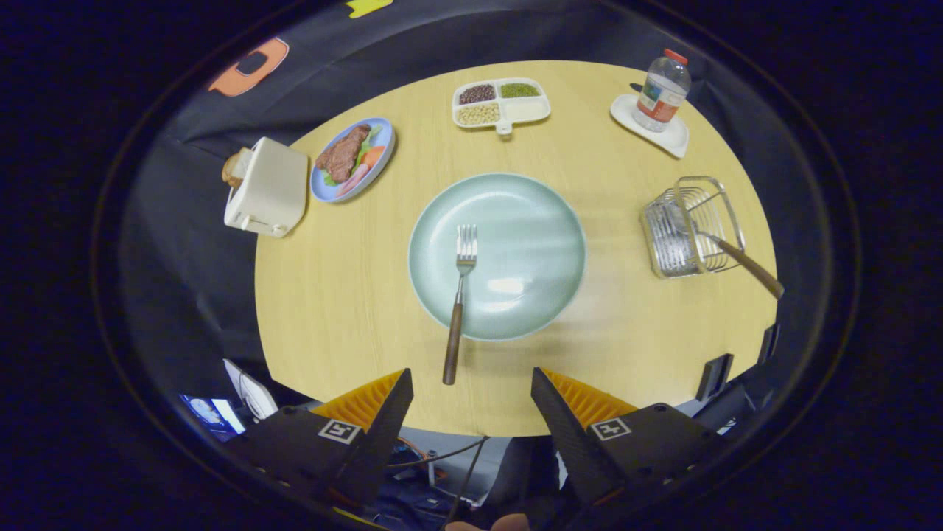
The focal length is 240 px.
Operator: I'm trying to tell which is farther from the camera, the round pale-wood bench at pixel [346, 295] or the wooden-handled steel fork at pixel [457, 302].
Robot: As for the round pale-wood bench at pixel [346, 295] and the wooden-handled steel fork at pixel [457, 302], the farther away is the round pale-wood bench.
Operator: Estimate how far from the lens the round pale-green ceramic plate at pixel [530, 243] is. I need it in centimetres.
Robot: From the viewpoint of this photo, the round pale-green ceramic plate at pixel [530, 243] is 27 cm away.
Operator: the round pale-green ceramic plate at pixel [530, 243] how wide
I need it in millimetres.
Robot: The round pale-green ceramic plate at pixel [530, 243] measures 206 mm across.
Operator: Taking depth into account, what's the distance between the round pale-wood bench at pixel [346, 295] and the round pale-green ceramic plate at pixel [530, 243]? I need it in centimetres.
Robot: The direct distance between the round pale-wood bench at pixel [346, 295] and the round pale-green ceramic plate at pixel [530, 243] works out to 28 cm.
